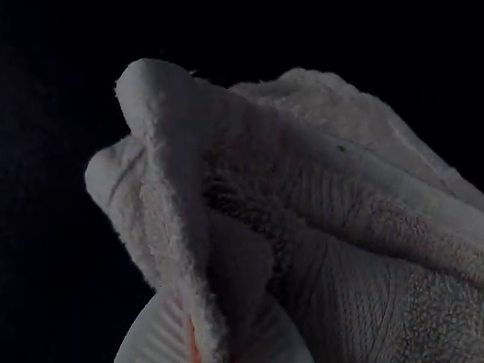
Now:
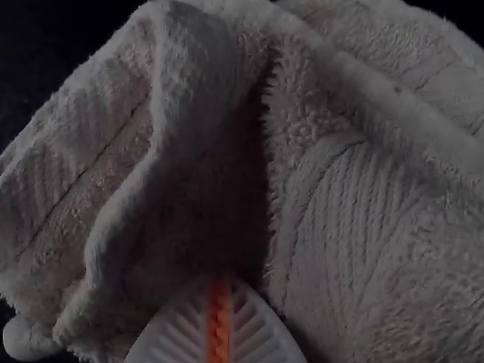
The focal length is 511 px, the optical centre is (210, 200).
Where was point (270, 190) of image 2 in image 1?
[261, 223]
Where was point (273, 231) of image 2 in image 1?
[264, 249]
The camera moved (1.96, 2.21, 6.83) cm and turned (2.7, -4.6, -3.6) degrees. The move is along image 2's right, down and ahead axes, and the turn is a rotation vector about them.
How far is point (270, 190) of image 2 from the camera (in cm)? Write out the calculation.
In image 1: (261, 223)
Lens distortion: small
Without the rotation = (261, 223) rotated by (-2.7, 4.6, 3.6) degrees = (301, 252)
Disparity in y = 252 - 190 = 62 px
Pixels from centre = 252 - 200 = 52 px
Depth = (focal length * move down - pixels from centre * move ahead) / disparity = (511 * 2.21 - 52 * 6.83) / 62 = (1129.31 - 355.16) / 62 = 774.15 / 62 = 12.5 cm
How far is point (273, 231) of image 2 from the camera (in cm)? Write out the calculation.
In image 1: (264, 249)
Lens distortion: small
Without the rotation = (264, 249) rotated by (-2.7, 4.6, 3.6) degrees = (302, 279)
Disparity in y = 279 - 231 = 48 px
Pixels from centre = 279 - 200 = 79 px
Depth = (focal length * move down - pixels from centre * move ahead) / disparity = (511 * 2.21 - 79 * 6.83) / 48 = (1129.31 - 539.57) / 48 = 589.74 / 48 = 12.3 cm
